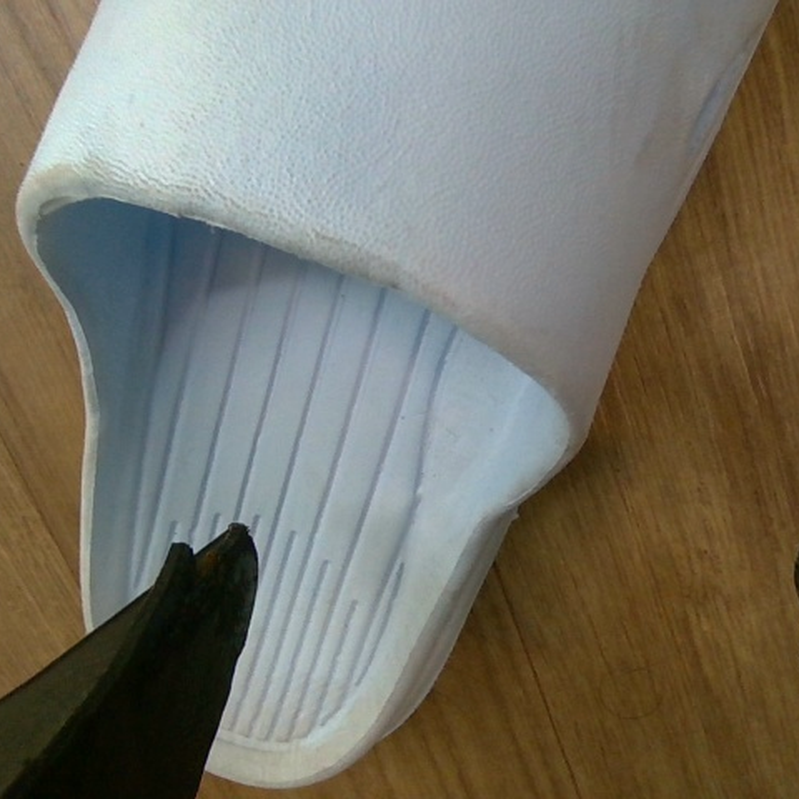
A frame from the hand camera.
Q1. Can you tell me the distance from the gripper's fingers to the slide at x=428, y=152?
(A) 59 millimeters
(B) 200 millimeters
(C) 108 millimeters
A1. (A) 59 millimeters

